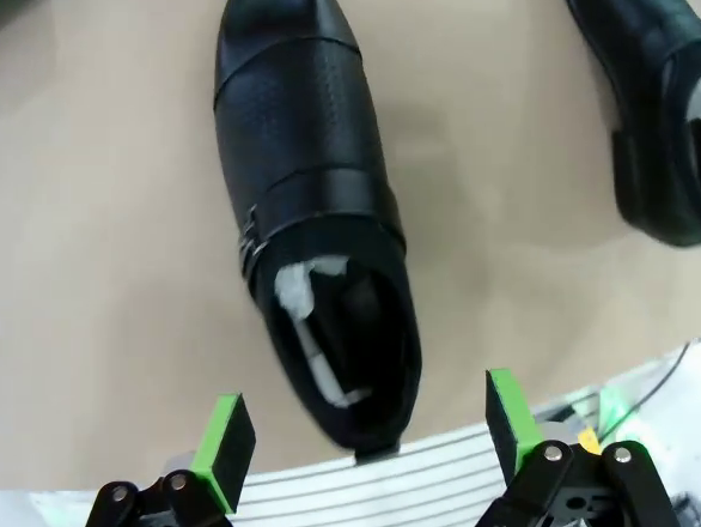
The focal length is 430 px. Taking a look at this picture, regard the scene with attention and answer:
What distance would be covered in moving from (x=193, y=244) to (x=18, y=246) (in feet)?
0.48

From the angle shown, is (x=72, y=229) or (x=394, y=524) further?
(x=394, y=524)

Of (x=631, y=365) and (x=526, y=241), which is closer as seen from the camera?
(x=526, y=241)

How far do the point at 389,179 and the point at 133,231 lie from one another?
6.63 inches

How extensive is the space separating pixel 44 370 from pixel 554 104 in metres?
0.43

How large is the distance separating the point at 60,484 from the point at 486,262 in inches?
16.61

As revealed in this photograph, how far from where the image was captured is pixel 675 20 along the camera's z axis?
17.1 cm

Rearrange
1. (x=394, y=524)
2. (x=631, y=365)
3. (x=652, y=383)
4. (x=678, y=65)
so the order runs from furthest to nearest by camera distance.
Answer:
1. (x=394, y=524)
2. (x=652, y=383)
3. (x=631, y=365)
4. (x=678, y=65)

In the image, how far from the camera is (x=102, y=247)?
0.26 metres

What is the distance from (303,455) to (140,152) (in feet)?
0.80

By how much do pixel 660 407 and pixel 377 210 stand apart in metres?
0.50

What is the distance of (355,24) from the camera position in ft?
0.78

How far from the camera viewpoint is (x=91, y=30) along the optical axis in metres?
0.22

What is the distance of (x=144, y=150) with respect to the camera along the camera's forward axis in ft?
0.81

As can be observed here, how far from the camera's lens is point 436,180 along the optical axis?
0.866 ft

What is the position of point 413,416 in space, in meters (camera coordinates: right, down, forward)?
(0.046, 0.112, 0.303)

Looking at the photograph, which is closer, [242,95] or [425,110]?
[242,95]

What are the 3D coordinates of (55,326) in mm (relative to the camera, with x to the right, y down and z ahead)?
(-221, 46, 270)

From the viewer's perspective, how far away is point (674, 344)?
1.015 feet

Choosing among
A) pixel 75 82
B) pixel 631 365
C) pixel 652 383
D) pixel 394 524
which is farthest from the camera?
pixel 394 524

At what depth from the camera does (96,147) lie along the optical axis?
24.4 centimetres

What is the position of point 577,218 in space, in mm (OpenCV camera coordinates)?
(159, -32, 275)

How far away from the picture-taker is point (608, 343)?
302mm
